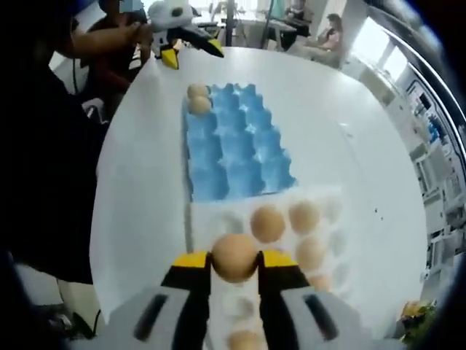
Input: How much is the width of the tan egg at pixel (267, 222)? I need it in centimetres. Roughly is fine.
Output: Looks like 4 cm.
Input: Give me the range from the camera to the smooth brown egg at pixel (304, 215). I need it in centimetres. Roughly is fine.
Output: About 17 cm.
